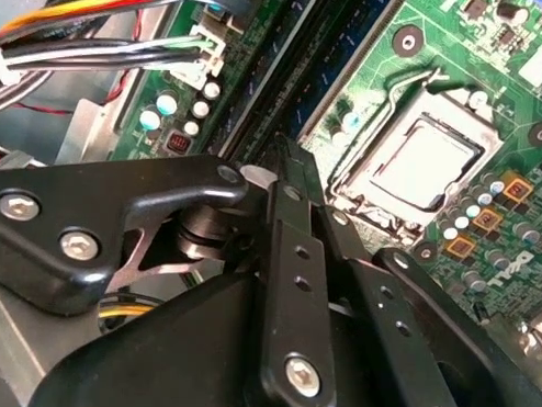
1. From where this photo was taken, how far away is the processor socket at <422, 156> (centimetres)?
18.3cm.
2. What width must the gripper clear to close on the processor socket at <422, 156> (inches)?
2.6in.
